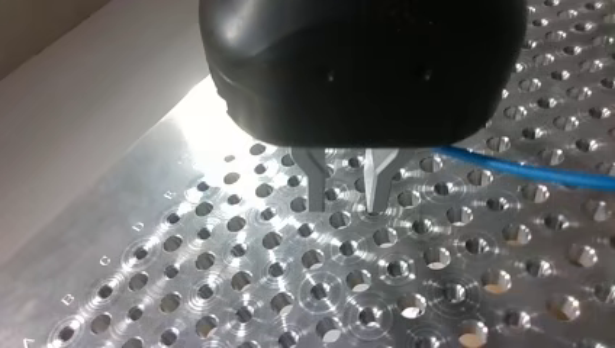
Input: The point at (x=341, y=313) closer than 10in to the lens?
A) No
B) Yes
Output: B
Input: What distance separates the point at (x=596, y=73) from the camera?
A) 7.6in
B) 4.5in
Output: A
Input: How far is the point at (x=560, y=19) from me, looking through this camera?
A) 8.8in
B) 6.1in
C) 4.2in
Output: A
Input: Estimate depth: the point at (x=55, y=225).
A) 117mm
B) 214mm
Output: B
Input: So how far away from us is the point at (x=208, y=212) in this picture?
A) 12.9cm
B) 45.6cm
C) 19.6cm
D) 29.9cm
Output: C
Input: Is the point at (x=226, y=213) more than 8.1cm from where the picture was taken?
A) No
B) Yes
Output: B
